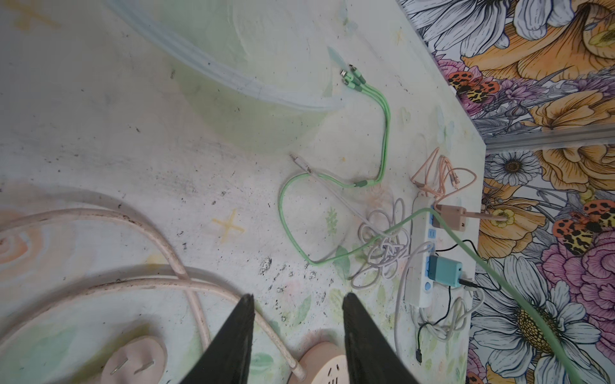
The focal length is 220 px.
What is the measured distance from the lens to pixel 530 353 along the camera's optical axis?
0.59 m

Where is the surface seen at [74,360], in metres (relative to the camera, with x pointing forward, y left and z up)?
(0.146, 0.153, -0.112)

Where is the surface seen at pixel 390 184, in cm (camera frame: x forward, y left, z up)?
(37.9, -15.9, 0.0)

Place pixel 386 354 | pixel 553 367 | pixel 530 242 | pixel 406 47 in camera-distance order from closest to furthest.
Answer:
1. pixel 386 354
2. pixel 406 47
3. pixel 553 367
4. pixel 530 242

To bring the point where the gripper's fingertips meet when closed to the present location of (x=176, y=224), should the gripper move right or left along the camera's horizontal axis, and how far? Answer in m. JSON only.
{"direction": "left", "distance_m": 0.104}

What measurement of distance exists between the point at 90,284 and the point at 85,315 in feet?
0.07

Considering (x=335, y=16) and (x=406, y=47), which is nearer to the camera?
(x=335, y=16)

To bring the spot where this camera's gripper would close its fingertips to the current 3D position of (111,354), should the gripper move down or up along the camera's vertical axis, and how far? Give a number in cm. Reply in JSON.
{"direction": "down", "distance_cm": 6.6}

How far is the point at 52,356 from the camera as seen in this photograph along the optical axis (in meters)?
0.14

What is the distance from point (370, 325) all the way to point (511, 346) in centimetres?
88.3

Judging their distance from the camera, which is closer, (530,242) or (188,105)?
(188,105)

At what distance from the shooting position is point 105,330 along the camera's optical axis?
6.14 inches

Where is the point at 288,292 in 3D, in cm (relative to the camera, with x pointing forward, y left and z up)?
(25.0, 1.3, -11.7)

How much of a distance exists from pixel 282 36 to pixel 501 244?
2.871 feet

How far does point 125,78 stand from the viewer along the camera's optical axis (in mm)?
163

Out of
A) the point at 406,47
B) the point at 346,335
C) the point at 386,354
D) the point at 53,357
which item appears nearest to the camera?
the point at 386,354

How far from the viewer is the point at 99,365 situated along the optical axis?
0.15m

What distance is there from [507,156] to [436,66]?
0.51m

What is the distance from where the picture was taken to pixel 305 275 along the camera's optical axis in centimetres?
26.4

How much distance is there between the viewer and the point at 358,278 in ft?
1.07

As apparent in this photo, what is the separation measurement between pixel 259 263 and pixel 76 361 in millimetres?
141

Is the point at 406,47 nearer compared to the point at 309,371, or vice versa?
the point at 309,371

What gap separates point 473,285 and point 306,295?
0.29 m

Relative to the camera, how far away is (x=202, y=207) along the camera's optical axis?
0.640ft

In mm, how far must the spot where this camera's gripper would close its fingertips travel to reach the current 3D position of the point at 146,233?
135

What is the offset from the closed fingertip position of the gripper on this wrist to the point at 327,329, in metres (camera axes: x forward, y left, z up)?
(0.194, -0.038, -0.130)

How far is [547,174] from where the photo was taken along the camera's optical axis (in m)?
0.66
